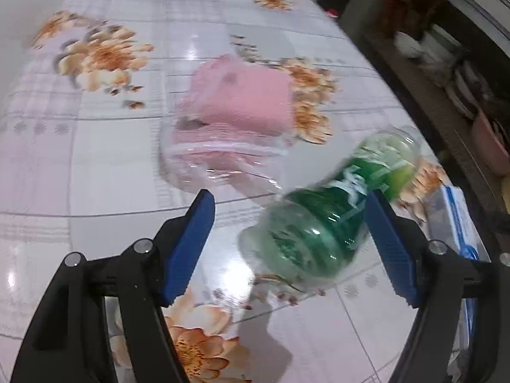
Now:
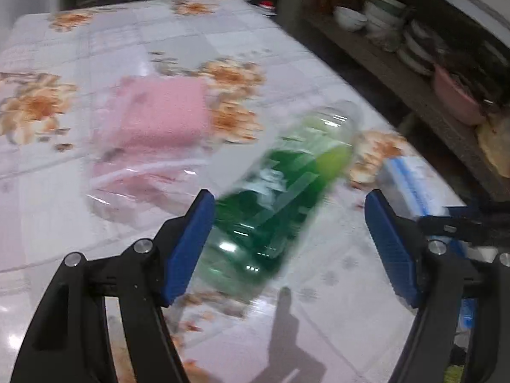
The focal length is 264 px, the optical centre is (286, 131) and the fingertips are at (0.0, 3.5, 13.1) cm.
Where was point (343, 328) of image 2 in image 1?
[372, 327]
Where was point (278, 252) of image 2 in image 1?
[356, 246]
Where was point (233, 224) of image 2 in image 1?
[329, 214]
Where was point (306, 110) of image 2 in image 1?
[369, 126]
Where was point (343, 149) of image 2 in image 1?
[408, 170]
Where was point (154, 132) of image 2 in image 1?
[241, 114]
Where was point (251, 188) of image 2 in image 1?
[339, 186]
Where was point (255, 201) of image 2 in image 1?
[344, 197]
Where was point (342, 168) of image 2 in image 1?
[402, 186]
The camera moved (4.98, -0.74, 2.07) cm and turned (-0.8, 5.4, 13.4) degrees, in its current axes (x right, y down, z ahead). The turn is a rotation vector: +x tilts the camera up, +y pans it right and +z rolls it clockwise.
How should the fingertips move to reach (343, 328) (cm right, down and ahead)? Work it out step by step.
Match in image 1: (372, 327)
Lens distortion: too large to triangulate
Estimated depth ≈ 16.0 cm
Right of the camera ≈ 4.4 cm
Down from the camera ≈ 15.3 cm
From the fingertips = (right, down, depth) - fingertips = (4.4, 15.3, 16.0) - (0.0, 3.5, 13.1) = (4.4, 11.8, 2.9) cm
Would the fingertips close on that exact spot? no
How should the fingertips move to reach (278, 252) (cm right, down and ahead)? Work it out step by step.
Match in image 1: (356, 246)
Lens distortion: too large to triangulate
Estimated depth ≈ 13.9 cm
Right of the camera ≈ -0.5 cm
Down from the camera ≈ 6.9 cm
From the fingertips = (right, down, depth) - fingertips = (-0.5, 6.9, 13.9) - (0.0, 3.5, 13.1) = (-0.5, 3.4, 0.8) cm
Would the fingertips close on that exact spot? no
